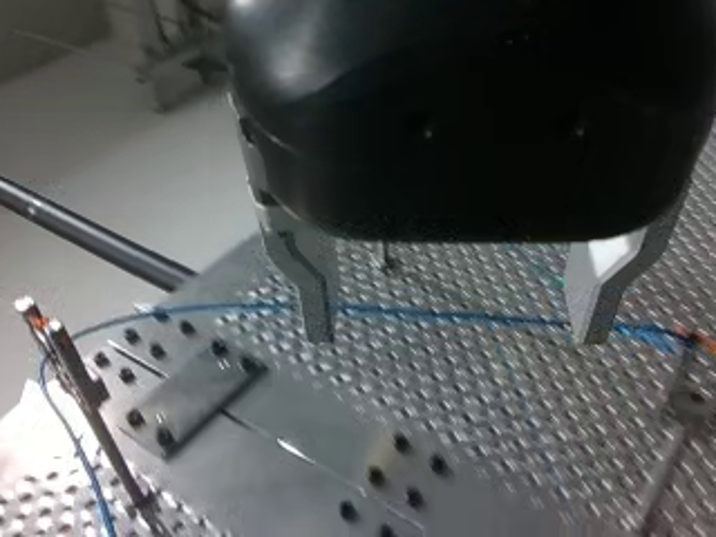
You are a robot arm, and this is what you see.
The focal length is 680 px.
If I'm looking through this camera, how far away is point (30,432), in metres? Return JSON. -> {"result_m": 0.497}
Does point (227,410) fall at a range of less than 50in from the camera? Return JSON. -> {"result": true}
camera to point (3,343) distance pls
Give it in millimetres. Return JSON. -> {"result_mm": 1541}
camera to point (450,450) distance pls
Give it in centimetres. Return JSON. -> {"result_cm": 45.8}
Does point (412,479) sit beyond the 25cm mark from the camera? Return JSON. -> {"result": true}
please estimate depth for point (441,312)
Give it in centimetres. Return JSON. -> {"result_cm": 56.0}
